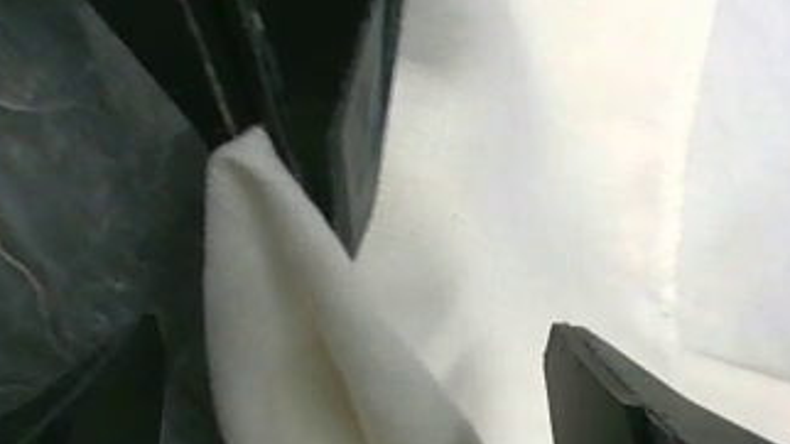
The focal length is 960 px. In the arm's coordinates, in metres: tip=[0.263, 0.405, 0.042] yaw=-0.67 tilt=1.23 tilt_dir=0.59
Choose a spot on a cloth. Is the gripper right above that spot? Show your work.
Cloth: at (646, 145)
Spot straight below the gripper: (343, 351)
Error right in the picture ~ 0.115 m
Error up in the picture ~ 0.062 m
Picture right, in the arm's axes = (cos(yaw), sin(yaw)) = (cos(-0.67), sin(-0.67)) = (0.784, -0.621)
Picture up, in the arm's axes = (-sin(yaw), cos(yaw)) = (0.621, 0.784)
Move = error right * picture right + error up * picture up = 0.115 * (0.784, -0.621) + 0.062 * (0.621, 0.784) = (0.129, -0.023) m
Goal = tip + move = (0.263, 0.405) + (0.129, -0.023) = (0.392, 0.382) m
Distance to move = sqrt(0.129**2 + (-0.023)**2) = 0.131 m
Lined up (within 0.02 m)? 0.131 >= 0.02, so no
